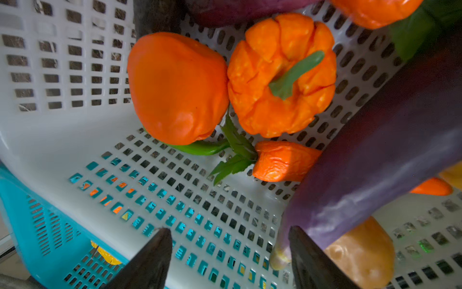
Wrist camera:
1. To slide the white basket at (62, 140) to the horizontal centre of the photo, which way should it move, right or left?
right
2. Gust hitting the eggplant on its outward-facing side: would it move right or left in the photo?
left
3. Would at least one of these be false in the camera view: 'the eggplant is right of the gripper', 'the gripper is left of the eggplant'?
no
